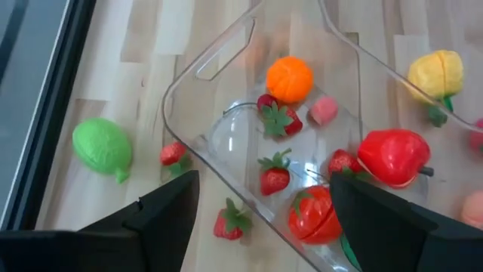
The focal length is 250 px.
To put a marker next to the tupperware on the side nearest the yellow fruit at (435, 74), should it go on the left or right of the tupperware in the photo?
=> Right
In a coordinate system for this image where y increases upward, would the tupperware get a lower y value than the red strawberry at (234, 223)?
=> No
Which side edge of the image does the yellow fruit at (435, 74) manage to be nearer to than the tupperware, left or right?
=> Right
